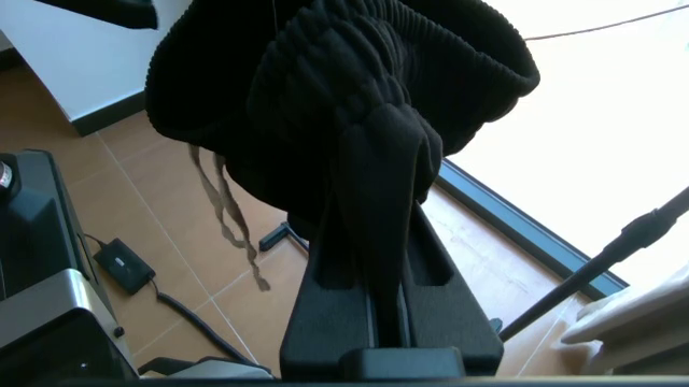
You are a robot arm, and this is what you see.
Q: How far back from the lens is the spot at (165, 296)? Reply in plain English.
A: From the viewpoint of this photo, the spot at (165, 296) is 113.2 centimeters away.
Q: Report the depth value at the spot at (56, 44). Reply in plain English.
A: By my estimate, the spot at (56, 44) is 136.8 centimeters from the camera.
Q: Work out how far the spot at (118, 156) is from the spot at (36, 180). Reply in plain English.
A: Taking depth into account, the spot at (118, 156) and the spot at (36, 180) are 123.8 centimeters apart.
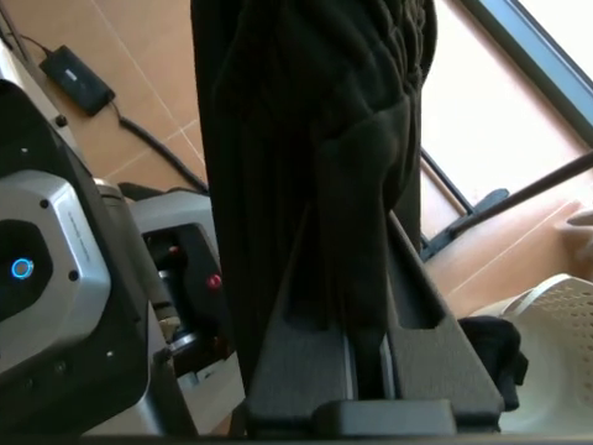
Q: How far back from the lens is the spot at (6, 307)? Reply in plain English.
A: From the viewpoint of this photo, the spot at (6, 307) is 30.6 centimeters away.
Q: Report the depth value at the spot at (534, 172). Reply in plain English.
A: By my estimate, the spot at (534, 172) is 108.5 centimeters from the camera.
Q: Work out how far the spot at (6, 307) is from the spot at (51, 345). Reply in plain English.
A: Taking depth into account, the spot at (6, 307) and the spot at (51, 345) are 5.4 centimeters apart.
